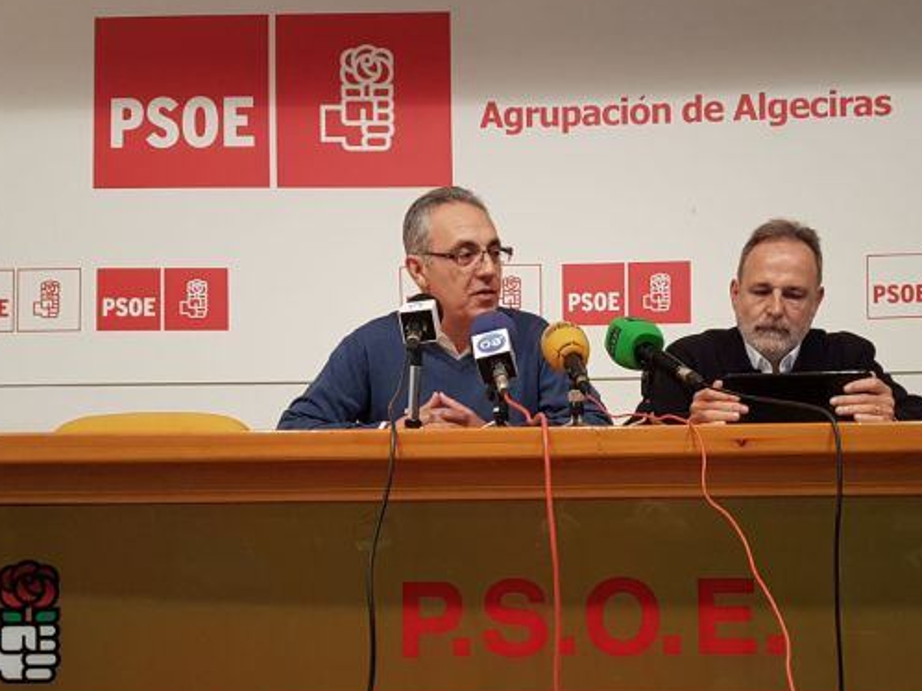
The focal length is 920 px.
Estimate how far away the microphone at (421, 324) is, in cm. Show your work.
Opposite edges: (419, 293), (419, 349)
Actual size across the view ≈ 6.9 cm
Apparent size = 349 - 293 = 56 px
Depth = focal length · actual size / apparent size = 920 · 6.9 / 56 = 113.4 cm
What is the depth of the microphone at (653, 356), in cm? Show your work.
Opposite edges: (604, 347), (706, 382)
Actual size across the view ≈ 13.9 cm
Apparent size = √((706 - 604)² + (382 - 347)²) = 108 px
Depth = focal length · actual size / apparent size = 920 · 13.9 / 108 = 118.4 cm
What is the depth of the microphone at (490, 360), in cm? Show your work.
Opposite edges: (483, 313), (495, 399)
Actual size across the view ≈ 10.7 cm
Apparent size = √((495 - 483)² + (399 - 313)²) = 87 px
Depth = focal length · actual size / apparent size = 920 · 10.7 / 87 = 113.1 cm
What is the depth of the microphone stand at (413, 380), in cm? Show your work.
Opposite edges: (414, 342), (413, 428)
Actual size across the view ≈ 10.6 cm
Apparent size = √((414 - 413)² + (428 - 342)²) = 86 px
Depth = focal length · actual size / apparent size = 920 · 10.6 / 86 = 113.4 cm
